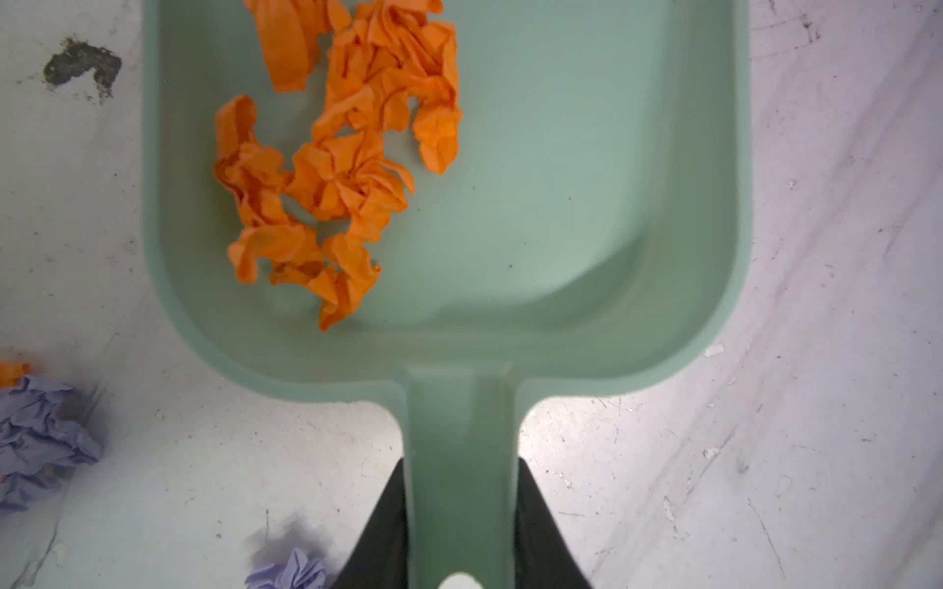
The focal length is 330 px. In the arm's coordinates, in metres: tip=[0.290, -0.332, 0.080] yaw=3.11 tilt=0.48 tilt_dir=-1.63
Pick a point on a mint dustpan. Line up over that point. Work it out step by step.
Mint dustpan: at (561, 258)
Going straight down, the gripper lands at: (460, 482)
Error right in the image ≈ 0.032 m
Error up in the image ≈ 0.060 m
Image right, in the arm's axes = (cos(yaw), sin(yaw)) = (cos(3.11), sin(3.11)) = (-1.000, 0.032)
Image up, in the arm's axes = (-sin(yaw), cos(yaw)) = (-0.032, -1.000)
Move = error right * image right + error up * image up = 0.032 * (-1.000, 0.032) + 0.060 * (-0.032, -1.000) = (-0.034, -0.059) m
New position = tip + move = (0.290, -0.332) + (-0.034, -0.059) = (0.256, -0.391) m
Length of the move = sqrt((-0.034)^2 + (-0.059)^2) = 0.068 m
Already lined up (within 0.02 m)? 0.068 >= 0.02, so no
